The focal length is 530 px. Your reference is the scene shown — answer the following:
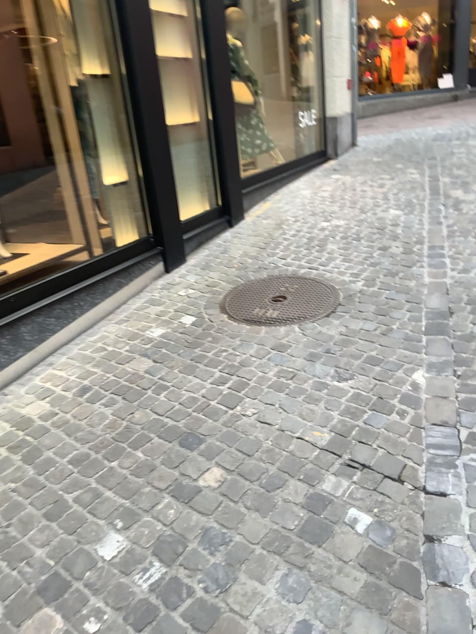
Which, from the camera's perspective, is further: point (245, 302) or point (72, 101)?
point (72, 101)

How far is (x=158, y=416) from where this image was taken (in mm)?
2355

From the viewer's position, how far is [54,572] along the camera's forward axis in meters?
1.68

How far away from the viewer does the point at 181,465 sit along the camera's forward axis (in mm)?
2053

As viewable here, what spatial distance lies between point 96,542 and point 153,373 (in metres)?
1.02

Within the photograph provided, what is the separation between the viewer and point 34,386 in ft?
8.89

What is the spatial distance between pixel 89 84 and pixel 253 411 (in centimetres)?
276

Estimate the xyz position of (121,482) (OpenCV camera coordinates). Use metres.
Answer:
(-0.44, 0.66, 2.00)

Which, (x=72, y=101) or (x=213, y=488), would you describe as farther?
(x=72, y=101)

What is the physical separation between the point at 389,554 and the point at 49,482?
1.27 meters

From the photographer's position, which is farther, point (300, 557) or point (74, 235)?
point (74, 235)

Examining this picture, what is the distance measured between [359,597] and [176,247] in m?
2.81

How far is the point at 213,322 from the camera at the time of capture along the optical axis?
316 cm

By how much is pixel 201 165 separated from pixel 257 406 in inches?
109

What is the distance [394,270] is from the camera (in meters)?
3.57

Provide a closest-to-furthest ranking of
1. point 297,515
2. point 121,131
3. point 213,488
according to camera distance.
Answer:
1. point 297,515
2. point 213,488
3. point 121,131

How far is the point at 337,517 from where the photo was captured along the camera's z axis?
175 cm

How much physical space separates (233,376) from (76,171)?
2.28 metres

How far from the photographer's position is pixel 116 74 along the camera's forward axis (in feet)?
11.7

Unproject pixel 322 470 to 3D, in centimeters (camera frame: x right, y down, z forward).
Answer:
(32, 59, 195)

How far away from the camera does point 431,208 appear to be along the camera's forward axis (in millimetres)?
4648

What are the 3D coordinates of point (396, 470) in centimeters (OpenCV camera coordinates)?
(58, 58, 191)

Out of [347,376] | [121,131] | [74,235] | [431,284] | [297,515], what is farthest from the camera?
[74,235]
